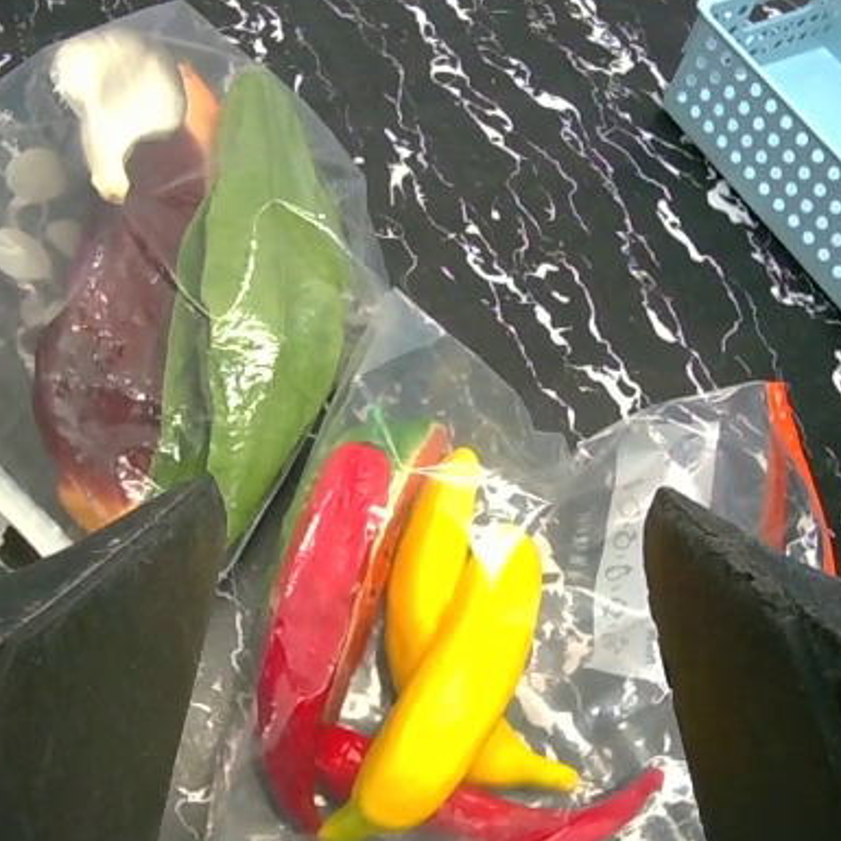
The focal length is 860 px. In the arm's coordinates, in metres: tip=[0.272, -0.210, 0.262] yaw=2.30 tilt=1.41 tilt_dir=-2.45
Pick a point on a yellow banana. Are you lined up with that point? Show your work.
Yellow banana: at (457, 695)
Spot straight below the gripper: (306, 705)
Offset right in the image ≈ 0.053 m
Offset up in the image ≈ 0.004 m
Image right, in the arm's axes = (cos(yaw), sin(yaw)) = (cos(2.30), sin(2.30)) = (-0.666, 0.746)
Image up, in the arm's axes = (-sin(yaw), cos(yaw)) = (-0.746, -0.666)
Move = offset right * image right + offset up * image up = 0.053 * (-0.666, 0.746) + 0.004 * (-0.746, -0.666) = (-0.038, 0.037) m
Target = tip + move = (0.272, -0.210) + (-0.038, 0.037) = (0.234, -0.173) m
Distance to move = sqrt((-0.038)^2 + 0.037^2) = 0.053 m
Lined up (within 0.02 m)? 0.053 >= 0.02, so no
